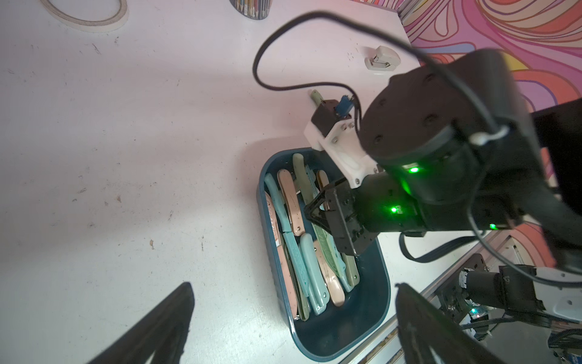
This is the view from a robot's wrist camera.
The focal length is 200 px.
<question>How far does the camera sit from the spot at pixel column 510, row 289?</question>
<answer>35.8 cm</answer>
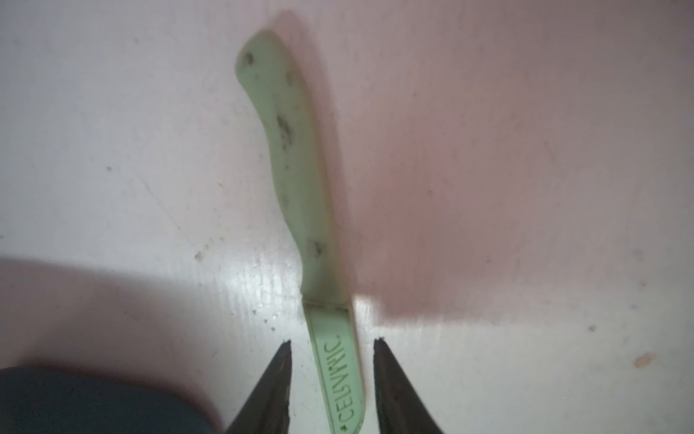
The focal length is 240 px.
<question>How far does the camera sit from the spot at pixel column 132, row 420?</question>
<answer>11.0 cm</answer>
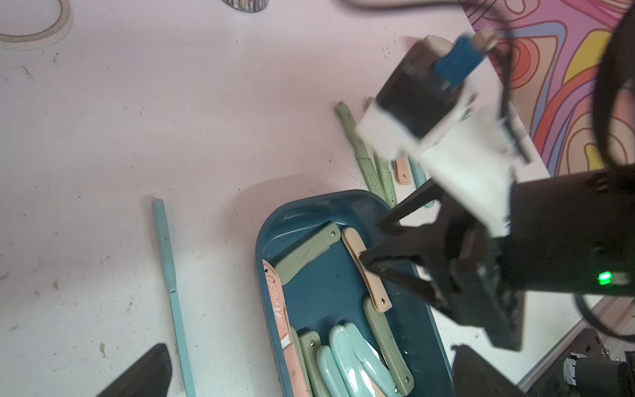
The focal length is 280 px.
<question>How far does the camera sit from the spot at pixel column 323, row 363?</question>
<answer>27.4 cm</answer>
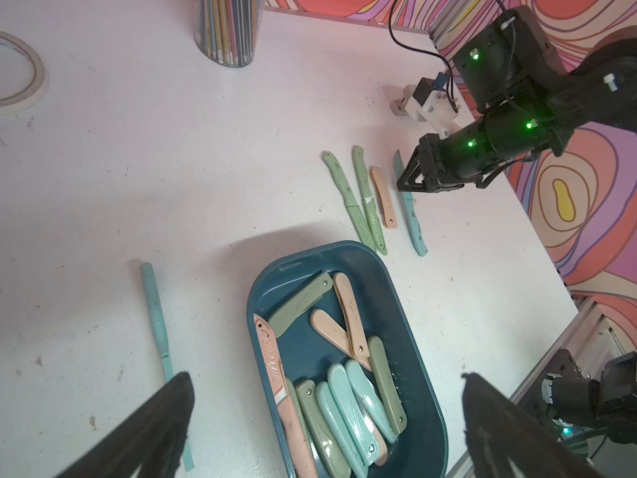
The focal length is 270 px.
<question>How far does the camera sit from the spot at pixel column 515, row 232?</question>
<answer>54.8 cm</answer>
